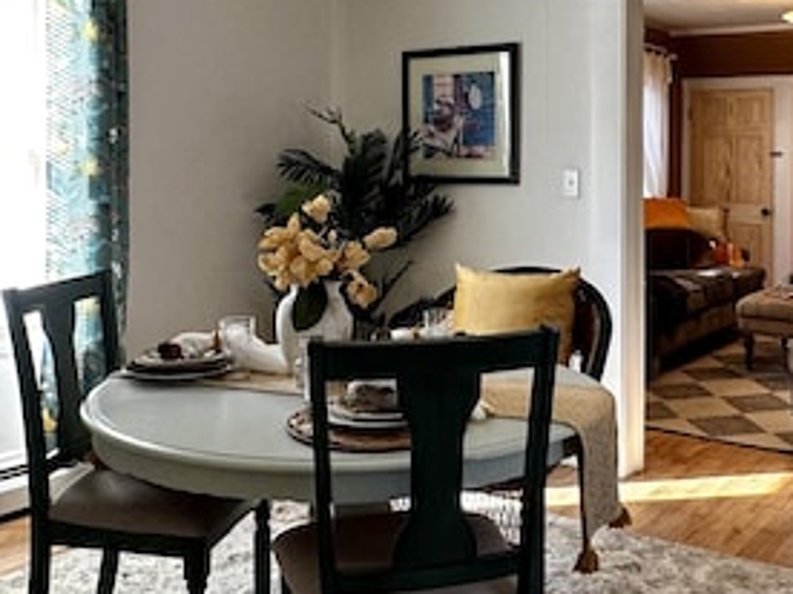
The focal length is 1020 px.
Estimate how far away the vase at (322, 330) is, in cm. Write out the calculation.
Edge pixels: (295, 290), (296, 380)
Actual size ≈ 21.3 cm
Size in pixels = √((296 − 295)² + (380 − 290)²) = 90 px
Depth = focal length × actual size / size in pixels = 1020 × 21.3 / 90 = 241.4 cm
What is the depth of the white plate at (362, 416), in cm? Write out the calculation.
Edge pixels: (328, 415), (405, 420)
Actual size ≈ 15.1 cm
Size in pixels = √((405 − 328)² + (420 − 415)²) = 77 px
Depth = focal length × actual size / size in pixels = 1020 × 15.1 / 77 = 200.0 cm
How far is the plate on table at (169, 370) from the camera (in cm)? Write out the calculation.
Edge pixels: (121, 370), (232, 366)
Actual size ≈ 27.8 cm
Size in pixels = √((232 − 121)² + (370 − 366)²) = 111 px
Depth = focal length × actual size / size in pixels = 1020 × 27.8 / 111 = 255.5 cm
